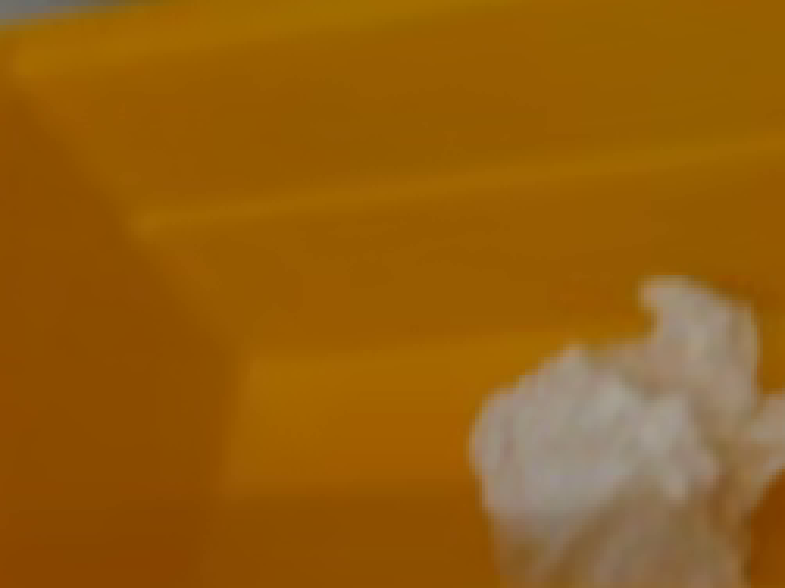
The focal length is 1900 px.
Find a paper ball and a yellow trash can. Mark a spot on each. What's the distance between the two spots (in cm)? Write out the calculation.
Paper ball: at (648, 445), depth: about 34.9 cm
Yellow trash can: at (70, 339), depth: about 37.6 cm
Difference in the image plane: about 11.0 cm
Depth difference = 37.6 - 34.9 = 2.7 cm
Distance = sqrt(difference in the image plane^2 + depth difference^2) = sqrt(11.0^2 + 2.7^2) = 11.3 cm
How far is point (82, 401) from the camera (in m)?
0.377
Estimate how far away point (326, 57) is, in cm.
36.0
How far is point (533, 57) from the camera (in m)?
0.350
